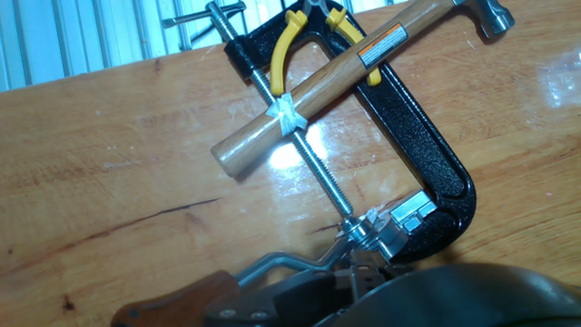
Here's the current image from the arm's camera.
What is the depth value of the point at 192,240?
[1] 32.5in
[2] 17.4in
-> [2]
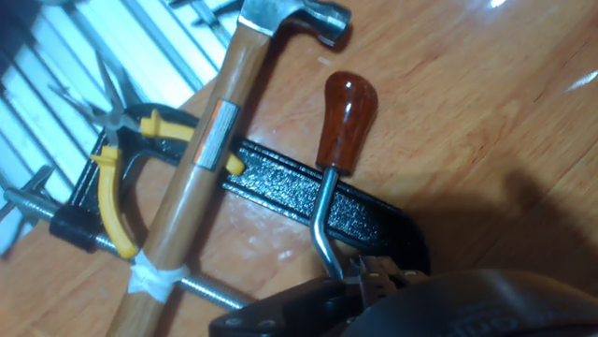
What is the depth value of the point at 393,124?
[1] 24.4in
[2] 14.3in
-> [2]
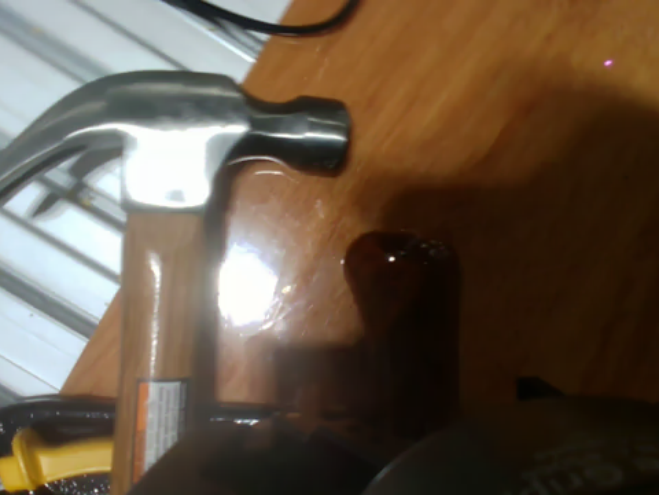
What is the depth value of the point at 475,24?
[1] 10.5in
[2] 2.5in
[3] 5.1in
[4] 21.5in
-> [1]
